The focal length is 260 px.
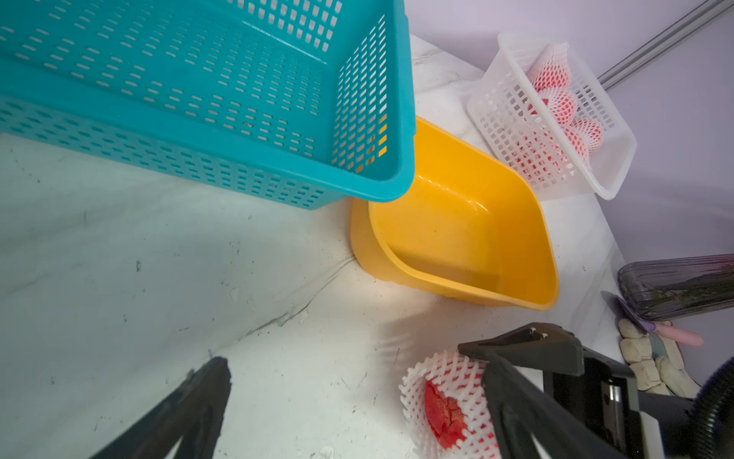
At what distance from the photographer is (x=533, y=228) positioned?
32.3 centimetres

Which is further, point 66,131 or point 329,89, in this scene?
point 329,89

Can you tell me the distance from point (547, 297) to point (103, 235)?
39.0 cm

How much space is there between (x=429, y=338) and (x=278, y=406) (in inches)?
5.91

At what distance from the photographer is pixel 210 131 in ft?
0.401

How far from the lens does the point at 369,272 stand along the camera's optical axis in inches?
9.76

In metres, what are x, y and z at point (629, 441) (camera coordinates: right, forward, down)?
(0.168, 0.160, 0.125)

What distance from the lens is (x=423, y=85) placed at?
0.420 metres

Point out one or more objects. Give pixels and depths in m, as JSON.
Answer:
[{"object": "sixth apple", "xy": [444, 410], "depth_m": 0.181}]

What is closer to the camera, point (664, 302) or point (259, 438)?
point (259, 438)

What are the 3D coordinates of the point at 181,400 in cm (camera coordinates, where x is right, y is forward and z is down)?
(-4.9, 7.1, 4.5)

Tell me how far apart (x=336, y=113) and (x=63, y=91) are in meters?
0.216

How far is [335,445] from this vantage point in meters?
0.193

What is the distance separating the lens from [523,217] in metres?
0.336

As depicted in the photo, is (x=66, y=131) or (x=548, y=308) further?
(x=548, y=308)

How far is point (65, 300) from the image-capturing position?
0.155 m

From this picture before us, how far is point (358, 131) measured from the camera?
238 mm

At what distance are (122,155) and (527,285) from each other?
0.394 meters
